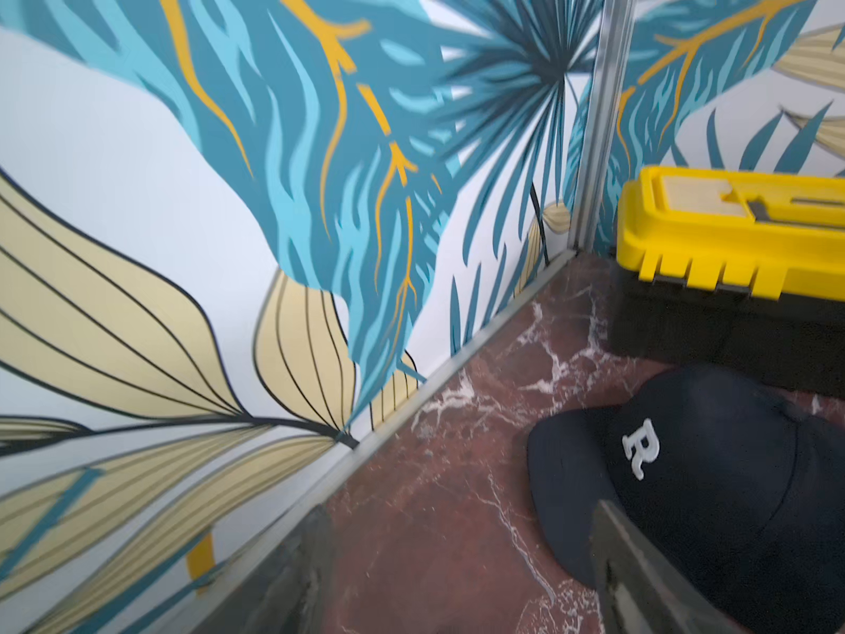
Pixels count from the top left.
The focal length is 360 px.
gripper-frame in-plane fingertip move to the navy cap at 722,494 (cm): right by 17.9, down by 12.4
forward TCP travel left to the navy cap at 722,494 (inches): 4.1
